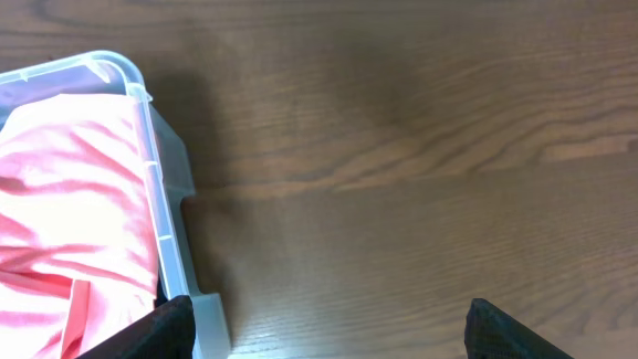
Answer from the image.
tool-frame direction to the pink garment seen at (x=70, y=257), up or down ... Down.
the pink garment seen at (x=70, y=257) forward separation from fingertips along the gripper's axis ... 12.0 centimeters.
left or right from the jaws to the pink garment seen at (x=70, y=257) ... Left.
